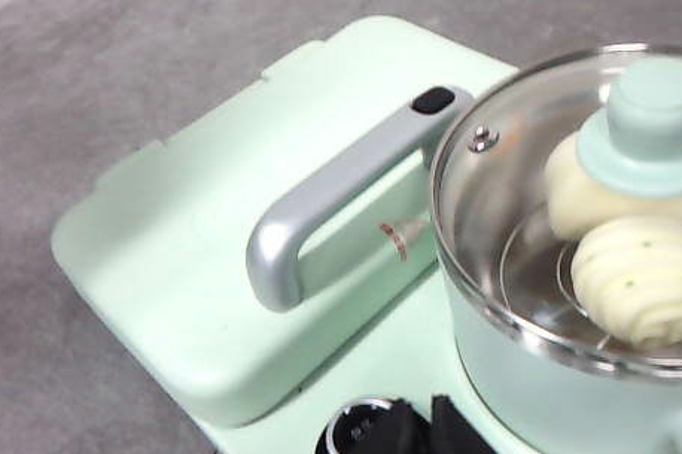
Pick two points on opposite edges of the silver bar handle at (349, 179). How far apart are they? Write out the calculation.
Real size ≈ 12.4 cm
Edge pixels: (255, 289), (427, 89)
Size in pixels = √((427 − 255)² + (289 − 89)²) = 264 px
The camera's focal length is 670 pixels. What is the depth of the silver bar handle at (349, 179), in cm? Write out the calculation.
Depth = focal length × real size / size in pixels = 670 × 12.4 / 264 = 31.5 cm
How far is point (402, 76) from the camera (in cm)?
39.7
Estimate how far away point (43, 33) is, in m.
0.66
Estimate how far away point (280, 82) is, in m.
0.41
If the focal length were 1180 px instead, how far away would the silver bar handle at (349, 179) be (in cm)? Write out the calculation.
Depth = focal length × real size / size in pixels = 1180 × 12.4 / 264 = 55.4 cm
